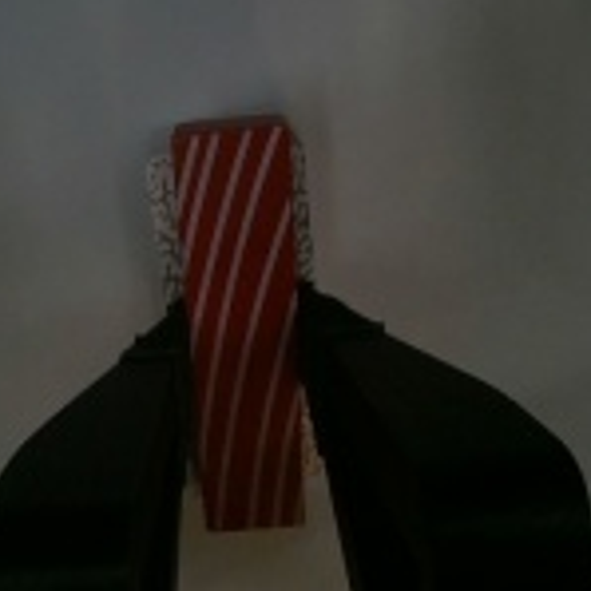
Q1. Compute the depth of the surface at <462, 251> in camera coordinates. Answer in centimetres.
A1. It's about 18.4 cm away.

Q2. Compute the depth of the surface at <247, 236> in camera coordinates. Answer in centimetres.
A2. It's about 13.3 cm away.

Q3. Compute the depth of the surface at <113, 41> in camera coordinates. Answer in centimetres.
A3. It's about 14.5 cm away.

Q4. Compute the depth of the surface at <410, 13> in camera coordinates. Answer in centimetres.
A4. It's about 16.0 cm away.

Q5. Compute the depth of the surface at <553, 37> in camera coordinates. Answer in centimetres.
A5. It's about 17.0 cm away.

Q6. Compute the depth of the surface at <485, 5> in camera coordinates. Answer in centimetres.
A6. It's about 16.4 cm away.

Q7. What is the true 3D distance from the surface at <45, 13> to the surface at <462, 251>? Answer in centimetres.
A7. 12.3 cm or so.

